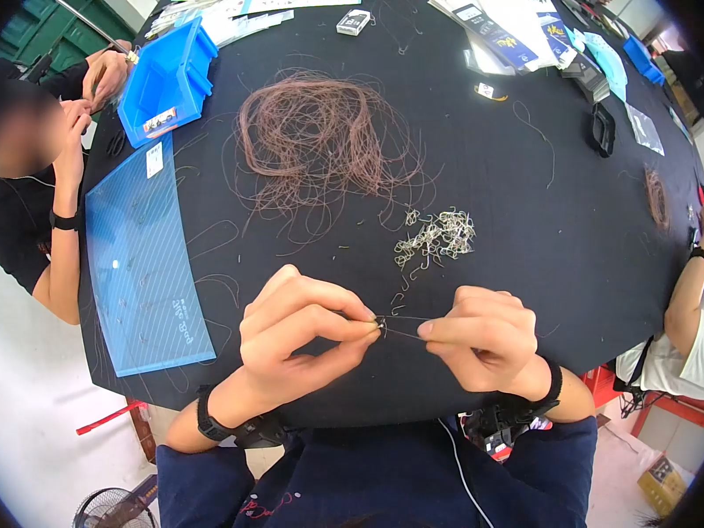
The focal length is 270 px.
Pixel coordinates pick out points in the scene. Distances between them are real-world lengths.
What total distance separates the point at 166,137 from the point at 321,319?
352 millimetres

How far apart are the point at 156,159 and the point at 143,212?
7.8 centimetres

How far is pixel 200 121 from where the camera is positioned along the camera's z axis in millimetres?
284

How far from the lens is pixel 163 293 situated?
0.901 ft

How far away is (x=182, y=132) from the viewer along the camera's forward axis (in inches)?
11.16

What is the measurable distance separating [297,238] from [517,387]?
10.06 inches

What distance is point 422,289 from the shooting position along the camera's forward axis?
0.266 m

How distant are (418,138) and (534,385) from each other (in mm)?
279

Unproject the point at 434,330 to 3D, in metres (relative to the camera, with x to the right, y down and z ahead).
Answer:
(0.046, 0.037, 0.141)

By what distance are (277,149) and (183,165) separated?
0.438ft

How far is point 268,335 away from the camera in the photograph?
137 millimetres

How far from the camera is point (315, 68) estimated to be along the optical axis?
281mm

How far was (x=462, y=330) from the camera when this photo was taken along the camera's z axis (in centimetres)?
13.0

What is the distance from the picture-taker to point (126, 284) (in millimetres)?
273

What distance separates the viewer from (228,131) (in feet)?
0.917

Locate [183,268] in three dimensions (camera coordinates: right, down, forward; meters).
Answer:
(-0.200, 0.005, 0.276)

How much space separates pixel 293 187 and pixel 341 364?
18.9 cm

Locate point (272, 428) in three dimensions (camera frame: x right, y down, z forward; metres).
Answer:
(-0.082, 0.175, 0.237)
